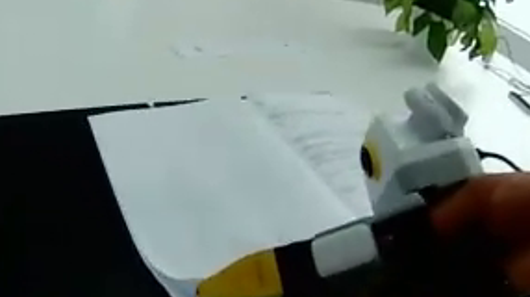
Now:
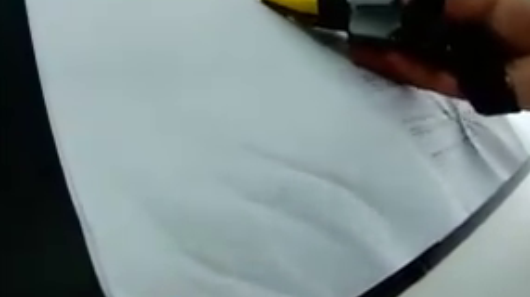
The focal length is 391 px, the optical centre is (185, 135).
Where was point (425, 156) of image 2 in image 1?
hidden
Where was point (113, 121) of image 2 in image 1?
[174, 238]
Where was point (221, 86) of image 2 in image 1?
[242, 209]
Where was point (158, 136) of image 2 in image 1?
[203, 247]
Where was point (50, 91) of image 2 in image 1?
[130, 218]
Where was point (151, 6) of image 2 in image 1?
[189, 147]
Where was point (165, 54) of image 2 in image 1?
[203, 188]
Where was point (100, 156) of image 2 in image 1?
[169, 261]
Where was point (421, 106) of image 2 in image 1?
hidden
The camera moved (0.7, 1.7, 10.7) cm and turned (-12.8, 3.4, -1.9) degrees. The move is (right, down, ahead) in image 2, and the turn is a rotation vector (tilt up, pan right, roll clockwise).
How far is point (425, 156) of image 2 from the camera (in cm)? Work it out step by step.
Match in image 1: hidden, so can't triangulate
Depth by eye ~ 20.4 cm
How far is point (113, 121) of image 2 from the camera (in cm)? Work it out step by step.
Match in image 1: (174, 238)
Lens distortion: small
With the camera's turn undone = (174, 238) rotated by (12.8, -3.4, 1.9) degrees = (149, 148)
Parallax in x = 149 - 113 = 36 px
Pixels from centre = 149 - 185 = -36 px
Depth = (focal length * move right - pixels from centre * move ahead) / parallax = (391 * 0.7 - (-36) * 10.7) / 36 = (273.7 - (-385.2)) / 36 = 658.9 / 36 = 18.3 cm
